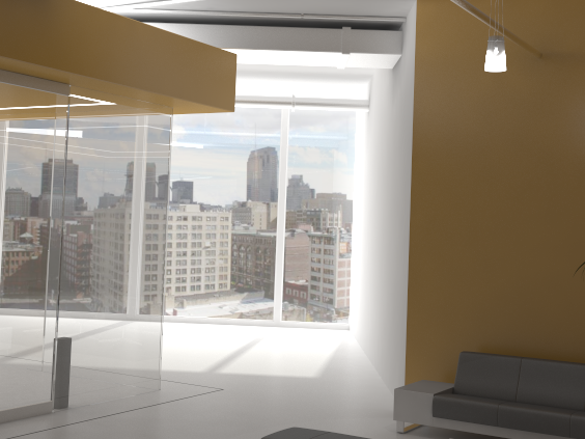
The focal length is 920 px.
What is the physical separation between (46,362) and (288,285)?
9.39m

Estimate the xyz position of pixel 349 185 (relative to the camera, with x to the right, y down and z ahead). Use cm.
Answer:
(111, -68, 1817)

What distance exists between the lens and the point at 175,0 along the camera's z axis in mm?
10362

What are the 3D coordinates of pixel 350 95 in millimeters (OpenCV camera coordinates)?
(1097, -2359, 17542)

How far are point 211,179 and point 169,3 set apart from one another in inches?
311

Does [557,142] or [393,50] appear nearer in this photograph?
[557,142]

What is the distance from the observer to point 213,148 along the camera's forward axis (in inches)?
715

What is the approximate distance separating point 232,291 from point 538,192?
959 cm

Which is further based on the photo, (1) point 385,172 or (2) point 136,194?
(1) point 385,172

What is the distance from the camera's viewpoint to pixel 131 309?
33.3 ft

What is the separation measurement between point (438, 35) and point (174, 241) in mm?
9346

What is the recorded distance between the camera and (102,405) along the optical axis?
9631mm

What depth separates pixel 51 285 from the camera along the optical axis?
9.07 meters

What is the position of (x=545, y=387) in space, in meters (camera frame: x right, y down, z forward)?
(2.38, 1.58, 8.90)

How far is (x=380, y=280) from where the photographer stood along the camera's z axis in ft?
42.3

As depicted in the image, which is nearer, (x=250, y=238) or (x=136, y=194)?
(x=136, y=194)

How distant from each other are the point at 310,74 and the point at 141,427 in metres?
8.04

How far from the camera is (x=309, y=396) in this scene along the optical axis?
10.7 metres

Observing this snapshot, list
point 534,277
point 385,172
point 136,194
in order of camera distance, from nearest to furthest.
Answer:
1. point 534,277
2. point 136,194
3. point 385,172

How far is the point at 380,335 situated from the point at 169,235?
6.68 m

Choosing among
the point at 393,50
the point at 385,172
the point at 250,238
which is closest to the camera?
the point at 393,50

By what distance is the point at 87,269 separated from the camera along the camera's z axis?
9.51m

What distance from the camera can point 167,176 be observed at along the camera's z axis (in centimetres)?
1065
